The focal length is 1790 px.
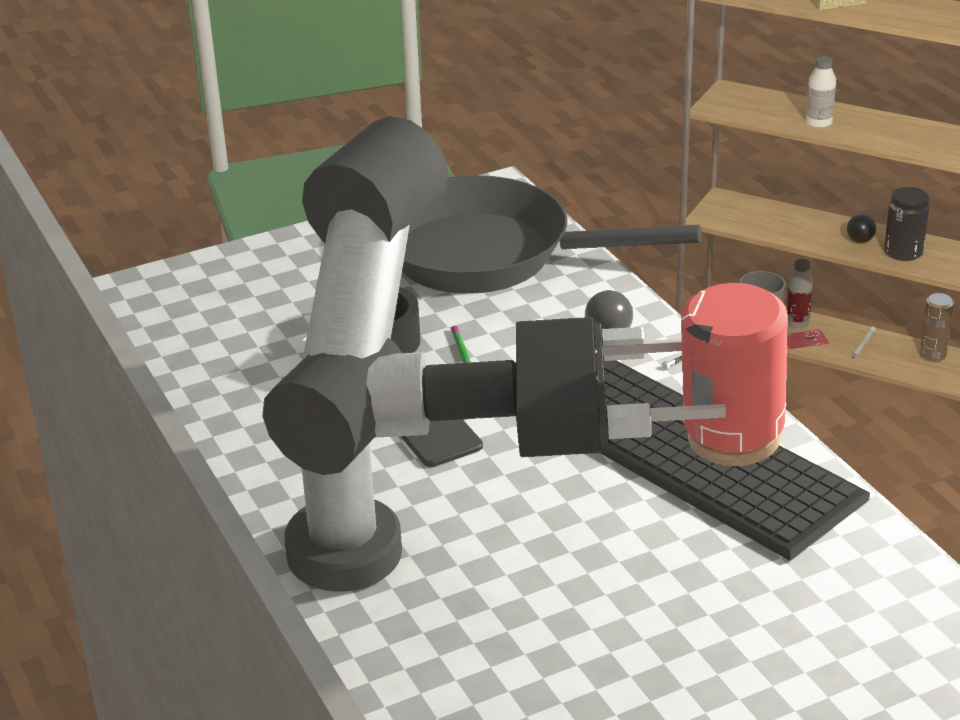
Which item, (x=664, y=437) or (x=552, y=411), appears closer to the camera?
(x=552, y=411)

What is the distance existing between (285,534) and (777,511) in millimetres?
488

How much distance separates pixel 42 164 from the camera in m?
4.390

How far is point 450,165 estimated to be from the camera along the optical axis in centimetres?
432.2

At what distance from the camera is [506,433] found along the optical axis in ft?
6.311

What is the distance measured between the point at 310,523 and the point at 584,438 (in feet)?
1.403

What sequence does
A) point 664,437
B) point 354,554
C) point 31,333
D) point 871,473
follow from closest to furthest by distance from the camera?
point 354,554 < point 664,437 < point 31,333 < point 871,473

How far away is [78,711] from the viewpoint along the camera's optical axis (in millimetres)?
2843

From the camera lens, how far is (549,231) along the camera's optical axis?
7.362ft

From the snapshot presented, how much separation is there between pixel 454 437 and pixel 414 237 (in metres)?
0.435

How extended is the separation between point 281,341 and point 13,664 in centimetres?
113.4

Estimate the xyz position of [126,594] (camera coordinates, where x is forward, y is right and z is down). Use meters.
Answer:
(1.982, -0.393, 0.260)

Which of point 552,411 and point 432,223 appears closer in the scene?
point 552,411

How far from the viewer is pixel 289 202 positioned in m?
3.252

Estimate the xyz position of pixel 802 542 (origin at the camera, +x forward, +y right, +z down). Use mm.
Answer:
(1741, 314, 178)

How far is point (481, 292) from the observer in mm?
2159

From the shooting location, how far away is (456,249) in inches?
88.12

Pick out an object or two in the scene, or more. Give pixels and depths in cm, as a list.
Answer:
- pan (505, 235): 226.3 cm
- keyboard (736, 497): 179.9 cm
